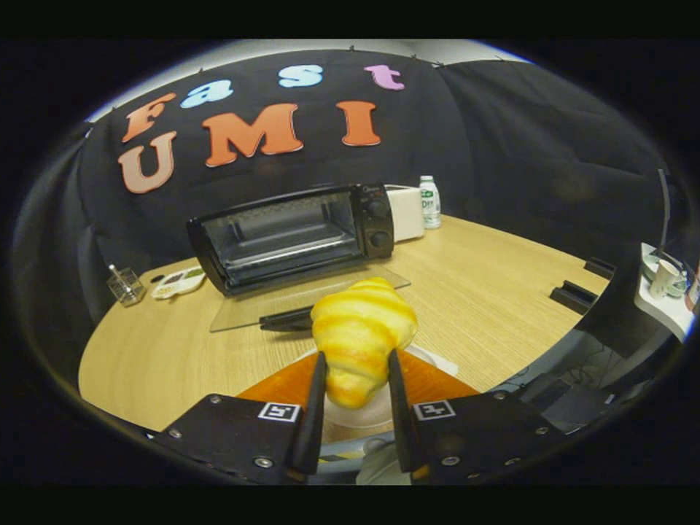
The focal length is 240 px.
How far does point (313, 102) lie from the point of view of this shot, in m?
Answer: Roughly 0.738 metres from the viewpoint.
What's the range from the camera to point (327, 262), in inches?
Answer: The depth is 17.2 inches.
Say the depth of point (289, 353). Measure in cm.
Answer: About 25.7 centimetres from the camera.
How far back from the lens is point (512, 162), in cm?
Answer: Maybe 76.7 centimetres.
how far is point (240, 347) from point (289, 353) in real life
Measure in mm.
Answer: About 71 millimetres.
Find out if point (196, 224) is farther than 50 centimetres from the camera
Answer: Nope
